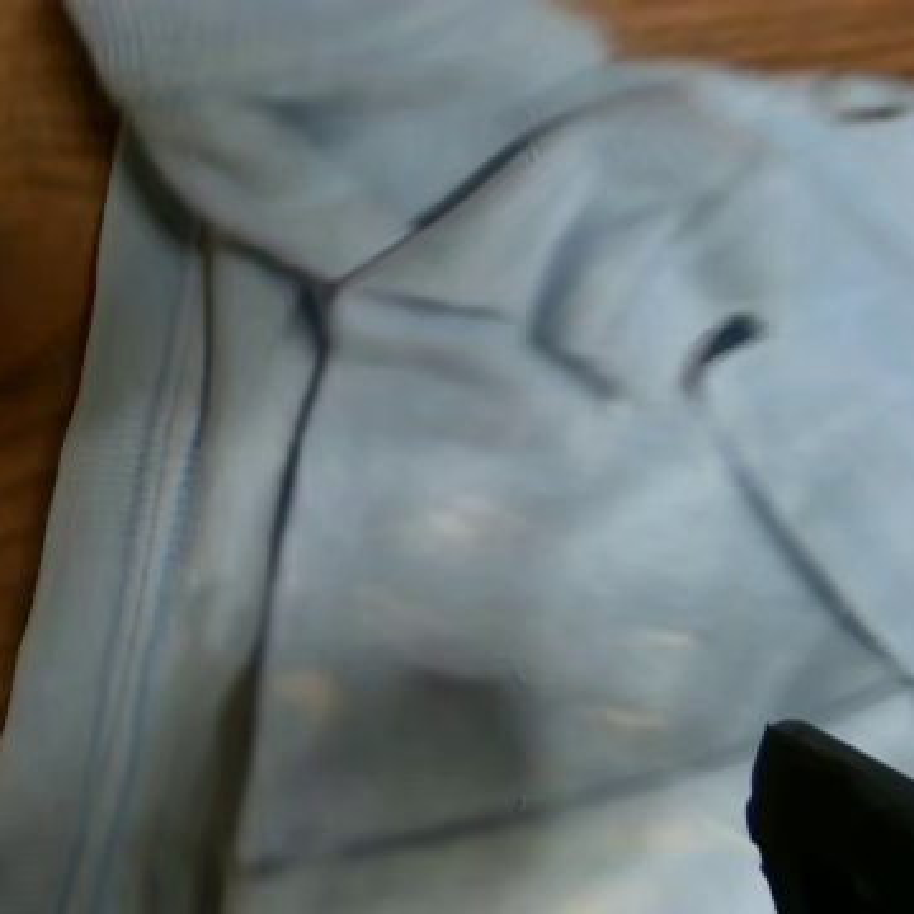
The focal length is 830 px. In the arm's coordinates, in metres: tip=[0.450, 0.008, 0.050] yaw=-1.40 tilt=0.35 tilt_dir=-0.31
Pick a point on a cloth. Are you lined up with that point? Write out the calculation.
Cloth: at (592, 468)
Spot straight below the gripper: (312, 608)
Gap right in the image: about 0.048 m
Gap up in the image: about 0.024 m
Image right, in the arm's axes = (cos(yaw), sin(yaw)) = (cos(-1.40), sin(-1.40)) = (0.170, -0.985)
Image up, in the arm's axes = (-sin(yaw), cos(yaw)) = (0.985, 0.170)
Move = gap right * image right + gap up * image up = 0.048 * (0.170, -0.985) + 0.024 * (0.985, 0.170) = (0.032, -0.043) m
New position = tip + move = (0.450, 0.008) + (0.032, -0.043) = (0.482, -0.035) m
Distance to move = sqrt(0.032^2 + (-0.043)^2) = 0.054 m
Lined up (within 0.02 m)? 0.054 >= 0.02, so no
